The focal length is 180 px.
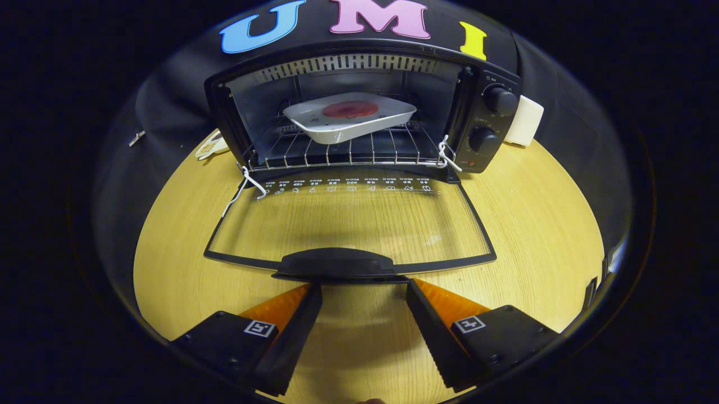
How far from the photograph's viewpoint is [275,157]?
212 mm

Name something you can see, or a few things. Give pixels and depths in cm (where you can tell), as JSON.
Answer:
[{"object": "toaster oven", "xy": [477, 73]}, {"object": "small dish", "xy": [210, 147]}, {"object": "wire rack", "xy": [337, 154]}, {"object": "wooden counter", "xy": [533, 224]}, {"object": "white tray", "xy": [348, 126], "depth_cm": 16.9}]

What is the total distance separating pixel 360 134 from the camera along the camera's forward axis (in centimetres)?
18.4

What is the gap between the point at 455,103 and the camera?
0.464ft

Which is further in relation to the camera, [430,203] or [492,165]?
[492,165]

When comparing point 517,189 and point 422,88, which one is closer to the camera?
point 422,88

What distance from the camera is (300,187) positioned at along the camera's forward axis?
23.6 centimetres

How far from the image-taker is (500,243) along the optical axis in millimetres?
173

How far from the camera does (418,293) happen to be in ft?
0.375

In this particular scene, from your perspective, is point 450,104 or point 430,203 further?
point 430,203

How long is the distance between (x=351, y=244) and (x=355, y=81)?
0.290 meters

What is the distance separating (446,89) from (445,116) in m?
0.040

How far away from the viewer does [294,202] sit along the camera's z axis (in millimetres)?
217

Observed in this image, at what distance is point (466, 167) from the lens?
0.702 ft

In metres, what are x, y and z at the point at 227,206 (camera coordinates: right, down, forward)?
(-0.198, -0.004, 0.212)

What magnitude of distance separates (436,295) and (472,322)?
1.90 inches

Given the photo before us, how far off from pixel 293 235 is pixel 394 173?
163 millimetres

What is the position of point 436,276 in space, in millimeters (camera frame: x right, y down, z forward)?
(69, 73, 155)
